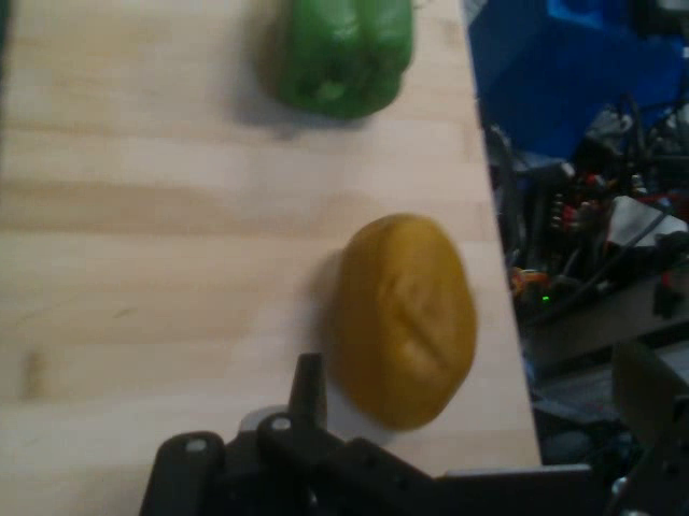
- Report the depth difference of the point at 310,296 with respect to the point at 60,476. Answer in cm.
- 6.0 centimetres
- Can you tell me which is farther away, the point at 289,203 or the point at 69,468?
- the point at 289,203
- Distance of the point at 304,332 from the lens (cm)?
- 30.1 centimetres
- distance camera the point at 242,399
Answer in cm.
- 28.1 centimetres
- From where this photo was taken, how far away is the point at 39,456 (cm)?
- 24.8 centimetres
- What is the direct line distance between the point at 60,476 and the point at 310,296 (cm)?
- 12.7 centimetres
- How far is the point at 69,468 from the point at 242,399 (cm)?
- 7.1 centimetres
